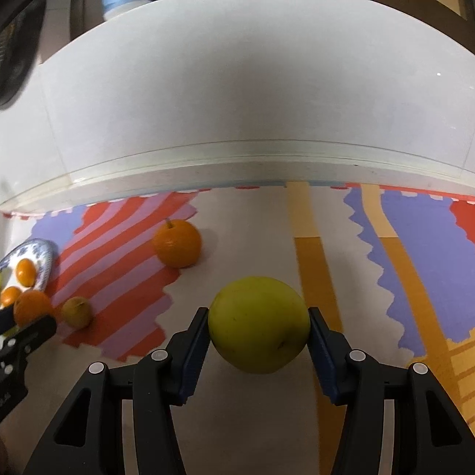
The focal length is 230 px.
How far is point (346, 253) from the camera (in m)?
0.188
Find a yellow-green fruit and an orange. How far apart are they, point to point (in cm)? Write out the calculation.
Yellow-green fruit: pixel (257, 317), depth ≈ 8.6 cm
Orange: pixel (176, 241), depth ≈ 16.3 cm
Gap in the image plane ≈ 7.0 cm
Depth gap = 16.3 - 8.6 = 7.7 cm
Straight-line distance = √(gap in the image plane² + depth gap²) = √(7.0² + 7.7²) = 10.4 cm
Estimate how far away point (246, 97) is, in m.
0.187
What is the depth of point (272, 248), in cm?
19.3
